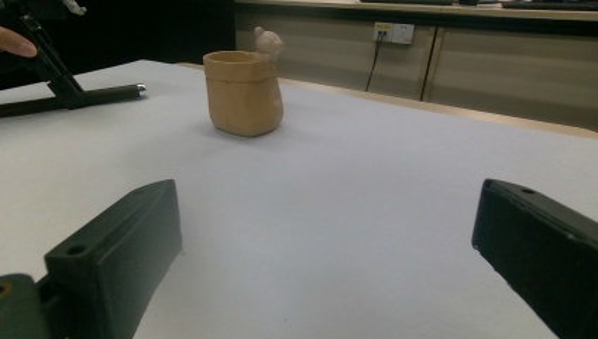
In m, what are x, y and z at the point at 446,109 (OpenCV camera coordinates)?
(0.229, -0.092, 0.473)

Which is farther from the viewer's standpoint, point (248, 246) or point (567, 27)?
point (567, 27)

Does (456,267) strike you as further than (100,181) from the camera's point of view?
No

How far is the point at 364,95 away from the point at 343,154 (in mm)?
259

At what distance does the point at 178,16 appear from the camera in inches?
47.50

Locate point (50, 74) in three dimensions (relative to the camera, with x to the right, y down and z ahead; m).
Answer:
(-0.301, -0.115, 0.369)

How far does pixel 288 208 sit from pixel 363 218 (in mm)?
55

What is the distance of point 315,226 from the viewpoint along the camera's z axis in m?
0.213

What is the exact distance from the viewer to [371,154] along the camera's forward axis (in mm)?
301

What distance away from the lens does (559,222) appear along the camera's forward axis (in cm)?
6.6

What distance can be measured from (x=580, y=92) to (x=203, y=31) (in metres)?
1.523

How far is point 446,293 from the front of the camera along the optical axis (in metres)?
0.167

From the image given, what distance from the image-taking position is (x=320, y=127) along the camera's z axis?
35.6 cm

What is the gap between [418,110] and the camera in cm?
40.4

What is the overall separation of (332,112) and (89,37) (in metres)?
0.948

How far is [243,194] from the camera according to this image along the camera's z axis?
245 mm

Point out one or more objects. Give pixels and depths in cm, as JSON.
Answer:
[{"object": "cup", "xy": [243, 91], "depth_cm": 30.7}]

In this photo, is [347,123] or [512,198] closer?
[512,198]
